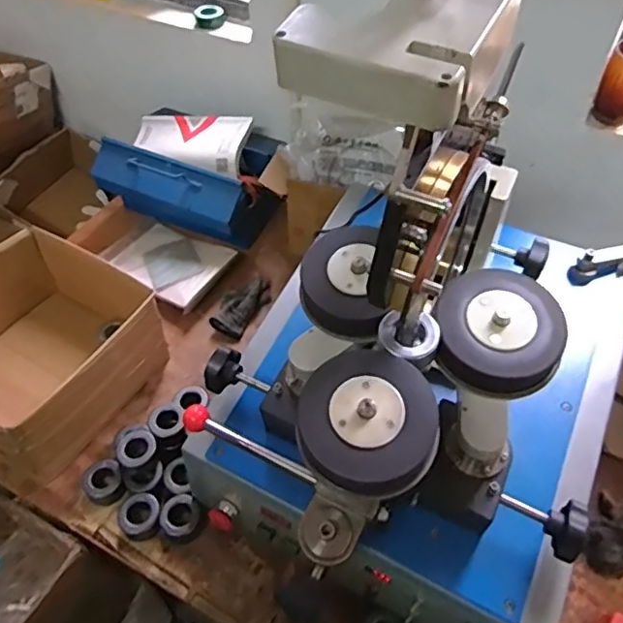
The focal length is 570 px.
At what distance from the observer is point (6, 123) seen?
133.6 centimetres

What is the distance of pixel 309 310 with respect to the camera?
0.649m

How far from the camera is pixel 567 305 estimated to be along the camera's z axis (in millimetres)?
873

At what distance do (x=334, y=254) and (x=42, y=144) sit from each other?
1.151m

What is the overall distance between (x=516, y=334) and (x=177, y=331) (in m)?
0.715

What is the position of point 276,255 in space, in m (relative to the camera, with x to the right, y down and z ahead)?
(-0.076, -0.124, 1.244)

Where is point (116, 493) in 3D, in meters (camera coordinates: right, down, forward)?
(-0.300, 0.278, 0.906)

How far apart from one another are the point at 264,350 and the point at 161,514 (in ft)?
0.947

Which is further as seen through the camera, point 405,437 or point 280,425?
point 280,425

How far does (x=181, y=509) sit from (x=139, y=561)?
3.68 inches

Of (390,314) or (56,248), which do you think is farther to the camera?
(56,248)

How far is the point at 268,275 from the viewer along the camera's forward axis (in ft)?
4.005

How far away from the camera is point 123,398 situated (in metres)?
1.007

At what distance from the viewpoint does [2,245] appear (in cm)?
102.2

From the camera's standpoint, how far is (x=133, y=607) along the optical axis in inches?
45.42

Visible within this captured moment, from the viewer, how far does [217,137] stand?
1.188 meters

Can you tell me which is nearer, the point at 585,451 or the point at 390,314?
the point at 390,314

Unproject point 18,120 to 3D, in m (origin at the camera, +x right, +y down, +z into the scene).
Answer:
(-0.719, -0.471, 1.379)

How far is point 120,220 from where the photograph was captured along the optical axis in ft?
4.297

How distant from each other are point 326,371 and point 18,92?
1199 mm

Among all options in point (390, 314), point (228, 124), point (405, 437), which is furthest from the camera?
point (228, 124)

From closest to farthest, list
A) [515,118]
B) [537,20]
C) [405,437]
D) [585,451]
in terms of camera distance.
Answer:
1. [405,437]
2. [585,451]
3. [537,20]
4. [515,118]

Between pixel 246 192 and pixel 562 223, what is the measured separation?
60.2cm
